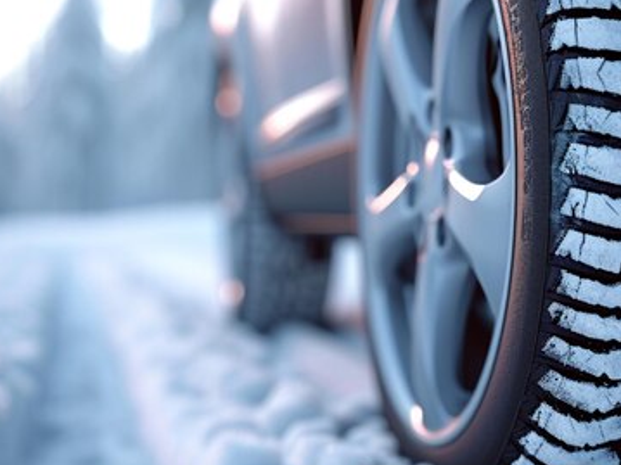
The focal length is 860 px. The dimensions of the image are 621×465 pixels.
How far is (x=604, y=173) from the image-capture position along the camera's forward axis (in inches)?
37.5

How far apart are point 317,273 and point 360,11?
159 centimetres

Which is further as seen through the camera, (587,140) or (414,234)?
(414,234)

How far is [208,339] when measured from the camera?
9.98 feet

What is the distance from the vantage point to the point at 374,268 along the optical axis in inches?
66.8

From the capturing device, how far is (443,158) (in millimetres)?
1334

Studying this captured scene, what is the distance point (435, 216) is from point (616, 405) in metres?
0.48

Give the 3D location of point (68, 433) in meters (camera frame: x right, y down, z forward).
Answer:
(-0.57, 0.48, 2.12)

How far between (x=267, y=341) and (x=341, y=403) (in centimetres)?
117

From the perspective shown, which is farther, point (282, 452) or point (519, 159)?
point (282, 452)

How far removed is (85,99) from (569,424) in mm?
37793

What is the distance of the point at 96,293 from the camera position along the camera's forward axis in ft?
19.1

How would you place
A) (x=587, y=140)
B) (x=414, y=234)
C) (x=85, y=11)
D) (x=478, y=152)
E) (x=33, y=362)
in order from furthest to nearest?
(x=85, y=11), (x=33, y=362), (x=414, y=234), (x=478, y=152), (x=587, y=140)

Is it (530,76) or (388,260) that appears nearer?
(530,76)

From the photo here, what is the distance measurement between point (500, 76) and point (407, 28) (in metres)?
0.31

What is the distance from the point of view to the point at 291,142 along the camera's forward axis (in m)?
2.66

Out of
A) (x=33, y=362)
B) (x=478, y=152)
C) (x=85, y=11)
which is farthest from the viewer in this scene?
(x=85, y=11)

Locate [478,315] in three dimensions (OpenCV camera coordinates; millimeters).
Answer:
(344, 171, 1753)

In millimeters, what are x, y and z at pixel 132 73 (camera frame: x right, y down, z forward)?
(-6419, -5768, 32083)

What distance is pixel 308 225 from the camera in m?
2.99

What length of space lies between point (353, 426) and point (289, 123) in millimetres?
1094

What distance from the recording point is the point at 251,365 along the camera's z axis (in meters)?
2.55

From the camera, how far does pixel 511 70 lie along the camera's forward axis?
3.55ft
